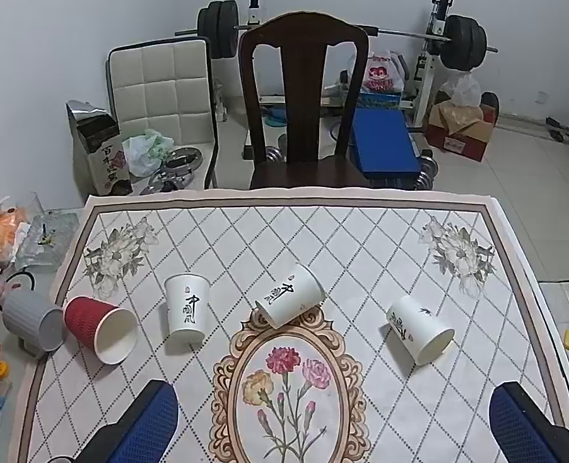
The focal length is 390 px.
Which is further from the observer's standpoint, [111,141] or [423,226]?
[111,141]

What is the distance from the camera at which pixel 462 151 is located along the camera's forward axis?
2.153 meters

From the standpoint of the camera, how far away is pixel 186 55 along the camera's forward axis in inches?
51.33

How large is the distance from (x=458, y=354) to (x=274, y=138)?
6.276 ft

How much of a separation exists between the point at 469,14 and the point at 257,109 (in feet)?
5.532

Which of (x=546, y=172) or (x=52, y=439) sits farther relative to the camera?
(x=546, y=172)

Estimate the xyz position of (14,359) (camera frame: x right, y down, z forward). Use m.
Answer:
(-0.496, 0.206, 0.549)

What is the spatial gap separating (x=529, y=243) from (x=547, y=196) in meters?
0.540

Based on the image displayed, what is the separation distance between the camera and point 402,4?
6.474 feet

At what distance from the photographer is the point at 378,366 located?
0.536m

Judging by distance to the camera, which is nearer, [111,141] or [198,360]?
[198,360]

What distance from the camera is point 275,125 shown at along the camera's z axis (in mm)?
2403

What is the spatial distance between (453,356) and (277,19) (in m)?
1.092

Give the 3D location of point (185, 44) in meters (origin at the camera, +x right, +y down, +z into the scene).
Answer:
(-0.374, -0.686, 1.281)

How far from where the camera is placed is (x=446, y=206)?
0.772 metres

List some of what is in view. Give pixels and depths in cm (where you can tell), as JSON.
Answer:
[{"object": "patterned table mat", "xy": [185, 414]}, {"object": "red paper cup", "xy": [101, 329], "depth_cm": 50.7}, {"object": "grey ribbed mug", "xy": [32, 320], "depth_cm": 51.1}]

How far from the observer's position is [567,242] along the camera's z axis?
1.677m

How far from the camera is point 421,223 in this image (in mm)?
738
